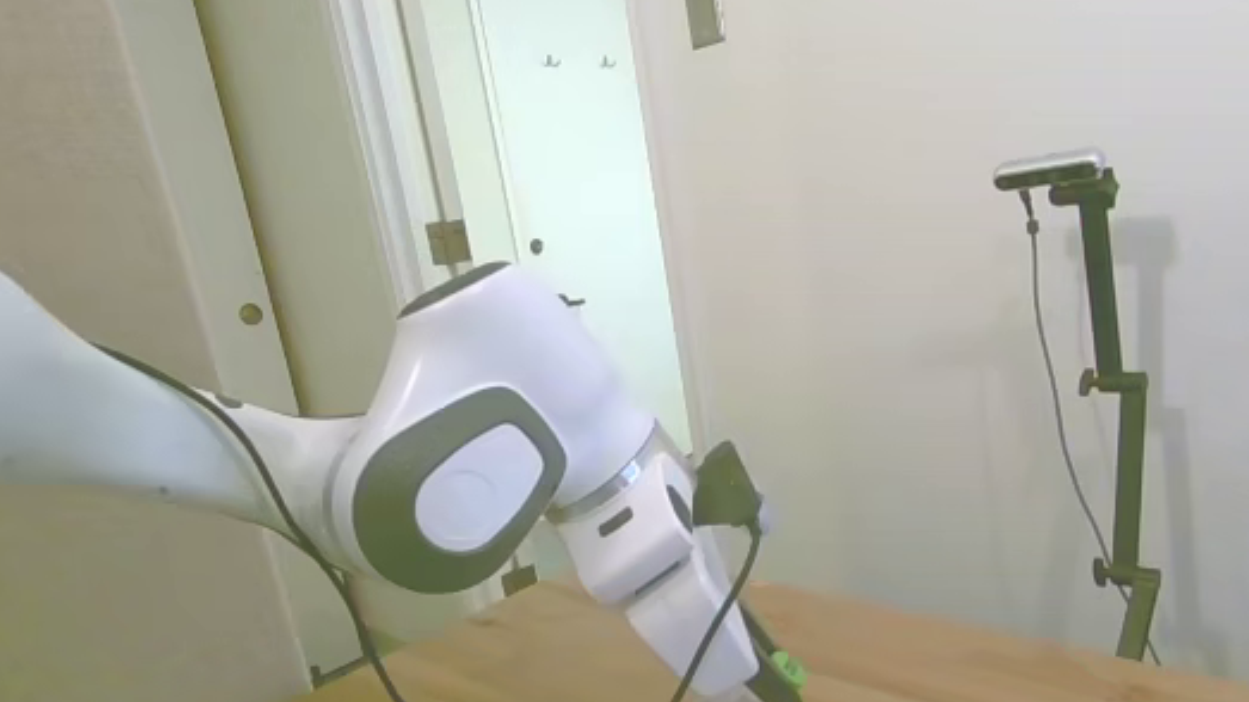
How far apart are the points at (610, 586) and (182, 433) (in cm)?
23.3
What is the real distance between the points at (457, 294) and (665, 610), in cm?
19.4
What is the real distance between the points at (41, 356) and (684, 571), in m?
0.298
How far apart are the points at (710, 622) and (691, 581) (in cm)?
2.4
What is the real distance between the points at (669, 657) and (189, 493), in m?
0.264
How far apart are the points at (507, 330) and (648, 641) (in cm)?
17.9
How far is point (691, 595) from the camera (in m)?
0.496
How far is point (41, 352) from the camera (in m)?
0.387
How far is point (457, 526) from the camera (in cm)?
45.2
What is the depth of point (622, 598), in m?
0.506
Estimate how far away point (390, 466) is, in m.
0.441
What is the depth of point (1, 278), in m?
0.370
